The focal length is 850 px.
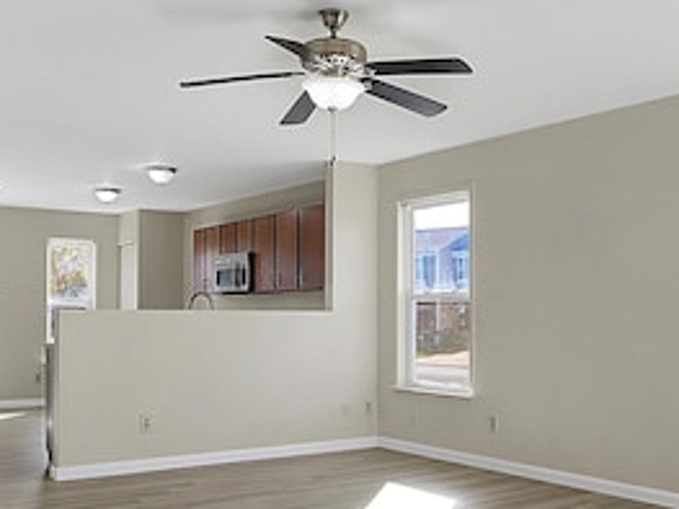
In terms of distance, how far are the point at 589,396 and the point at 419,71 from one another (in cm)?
280

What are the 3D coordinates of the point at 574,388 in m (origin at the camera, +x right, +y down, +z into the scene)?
(1.61, 0.92, 5.64)

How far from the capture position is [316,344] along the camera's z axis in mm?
7310

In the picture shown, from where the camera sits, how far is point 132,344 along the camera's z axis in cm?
659

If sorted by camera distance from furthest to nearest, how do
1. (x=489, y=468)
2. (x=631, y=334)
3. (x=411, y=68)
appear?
(x=489, y=468) → (x=631, y=334) → (x=411, y=68)

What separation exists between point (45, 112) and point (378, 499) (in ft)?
11.0

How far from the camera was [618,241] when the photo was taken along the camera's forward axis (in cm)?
539

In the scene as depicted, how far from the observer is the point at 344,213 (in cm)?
746

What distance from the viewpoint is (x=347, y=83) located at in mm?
3913

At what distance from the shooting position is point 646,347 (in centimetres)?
516

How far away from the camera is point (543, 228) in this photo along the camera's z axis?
19.5 feet

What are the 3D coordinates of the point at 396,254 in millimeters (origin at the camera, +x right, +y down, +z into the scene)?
(508, 9, 7388)

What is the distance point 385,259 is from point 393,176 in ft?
2.37

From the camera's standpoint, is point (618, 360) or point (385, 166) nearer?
point (618, 360)

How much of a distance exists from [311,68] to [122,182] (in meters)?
5.46

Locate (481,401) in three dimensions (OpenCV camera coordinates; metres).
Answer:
(1.10, 1.14, 6.45)

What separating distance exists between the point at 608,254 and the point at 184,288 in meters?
6.86

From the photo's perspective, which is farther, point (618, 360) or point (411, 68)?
point (618, 360)

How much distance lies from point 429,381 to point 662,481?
97.3 inches

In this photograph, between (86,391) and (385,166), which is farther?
(385,166)

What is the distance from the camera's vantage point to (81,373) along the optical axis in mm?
6346

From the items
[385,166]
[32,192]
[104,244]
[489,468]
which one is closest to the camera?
[489,468]

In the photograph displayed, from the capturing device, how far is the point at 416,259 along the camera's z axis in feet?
24.0
